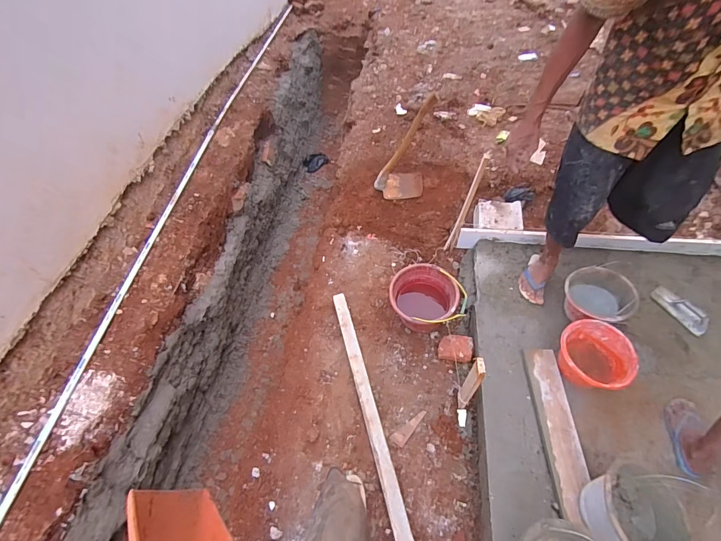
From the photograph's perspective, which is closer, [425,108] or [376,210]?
[425,108]

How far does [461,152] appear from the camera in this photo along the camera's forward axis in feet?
7.29

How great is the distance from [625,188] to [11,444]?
2391 mm

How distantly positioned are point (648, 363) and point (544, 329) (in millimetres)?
401

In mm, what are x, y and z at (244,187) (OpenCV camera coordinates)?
(-743, -526, 2366)

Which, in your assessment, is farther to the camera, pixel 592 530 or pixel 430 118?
pixel 430 118

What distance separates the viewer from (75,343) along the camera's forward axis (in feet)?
5.39

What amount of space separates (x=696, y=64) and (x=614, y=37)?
0.20m

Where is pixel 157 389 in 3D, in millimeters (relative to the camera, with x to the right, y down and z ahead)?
(-936, 550, 1708)

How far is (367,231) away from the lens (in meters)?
2.03

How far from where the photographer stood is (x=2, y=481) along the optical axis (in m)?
1.30

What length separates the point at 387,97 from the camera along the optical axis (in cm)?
263.2

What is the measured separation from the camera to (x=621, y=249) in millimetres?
1767

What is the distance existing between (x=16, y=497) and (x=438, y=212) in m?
2.12

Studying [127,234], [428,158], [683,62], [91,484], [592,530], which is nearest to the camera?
[683,62]

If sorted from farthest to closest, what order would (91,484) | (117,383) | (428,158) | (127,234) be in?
(428,158) → (127,234) → (117,383) → (91,484)

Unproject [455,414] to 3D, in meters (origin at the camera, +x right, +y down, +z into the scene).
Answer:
(0.374, 0.565, 1.454)

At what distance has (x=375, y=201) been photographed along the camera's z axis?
2179 mm

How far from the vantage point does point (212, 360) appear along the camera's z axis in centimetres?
215.7

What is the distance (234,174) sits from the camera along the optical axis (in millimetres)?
2341

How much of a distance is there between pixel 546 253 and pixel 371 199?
1010 mm

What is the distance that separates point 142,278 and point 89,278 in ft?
0.68

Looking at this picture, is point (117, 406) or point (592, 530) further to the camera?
point (117, 406)
